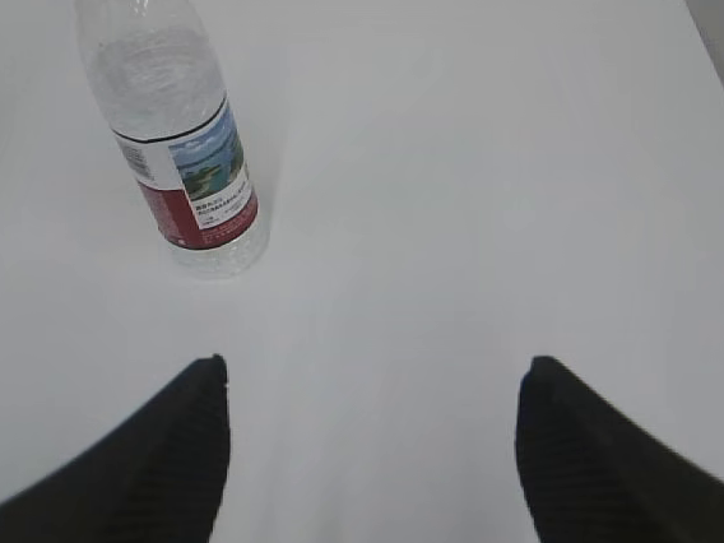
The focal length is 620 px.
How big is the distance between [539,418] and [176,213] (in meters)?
0.285

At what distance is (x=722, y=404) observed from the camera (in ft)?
1.129

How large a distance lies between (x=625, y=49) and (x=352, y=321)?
1.162ft

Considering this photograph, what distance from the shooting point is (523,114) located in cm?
49.0

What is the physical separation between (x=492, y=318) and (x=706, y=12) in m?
0.461

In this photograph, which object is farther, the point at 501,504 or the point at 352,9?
the point at 352,9

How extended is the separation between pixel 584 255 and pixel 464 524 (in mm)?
189

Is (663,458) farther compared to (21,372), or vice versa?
(21,372)

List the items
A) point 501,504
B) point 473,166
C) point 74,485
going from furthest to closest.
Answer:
point 473,166 > point 501,504 > point 74,485

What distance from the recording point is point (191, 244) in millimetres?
374

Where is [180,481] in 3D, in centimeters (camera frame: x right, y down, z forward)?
(-2.6, 3.0, 9.3)

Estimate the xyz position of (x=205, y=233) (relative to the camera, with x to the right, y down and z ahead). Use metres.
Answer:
(-0.091, -0.022, 0.367)

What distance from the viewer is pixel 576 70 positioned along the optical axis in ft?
1.698

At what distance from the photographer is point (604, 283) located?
15.48 inches

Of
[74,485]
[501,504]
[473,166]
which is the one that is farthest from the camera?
[473,166]

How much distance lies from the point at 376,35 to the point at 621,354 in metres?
0.353

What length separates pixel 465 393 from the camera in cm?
35.5

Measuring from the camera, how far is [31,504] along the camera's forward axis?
0.073 metres

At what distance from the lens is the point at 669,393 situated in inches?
13.76

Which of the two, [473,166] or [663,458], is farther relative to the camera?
[473,166]

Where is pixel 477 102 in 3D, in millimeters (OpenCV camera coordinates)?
(93, -137, 500)

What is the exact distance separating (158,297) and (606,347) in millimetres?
276

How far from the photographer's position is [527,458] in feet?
0.371
